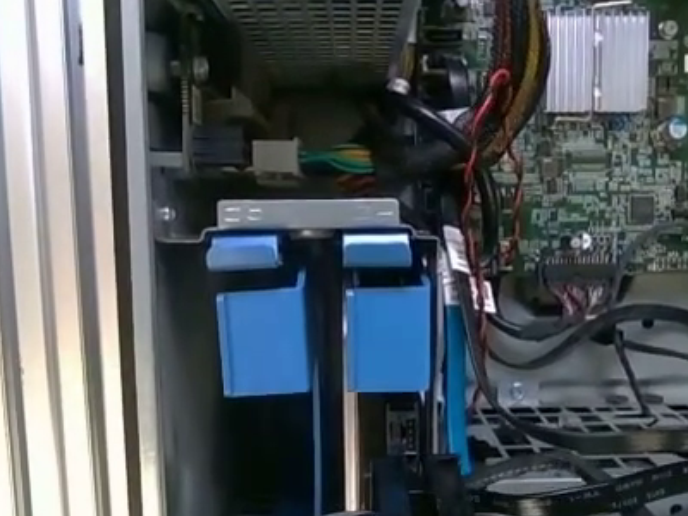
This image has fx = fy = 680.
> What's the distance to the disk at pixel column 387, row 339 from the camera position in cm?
16.0 centimetres
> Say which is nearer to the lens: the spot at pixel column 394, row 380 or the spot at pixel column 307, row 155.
The spot at pixel column 394, row 380
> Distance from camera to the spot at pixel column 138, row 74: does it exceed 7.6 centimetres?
Yes
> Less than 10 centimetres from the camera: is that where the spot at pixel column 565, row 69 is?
No
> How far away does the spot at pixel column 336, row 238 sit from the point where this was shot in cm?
17.2 centimetres
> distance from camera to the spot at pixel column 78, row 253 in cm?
32.8 centimetres
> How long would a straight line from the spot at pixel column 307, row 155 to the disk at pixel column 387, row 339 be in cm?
9.0 centimetres
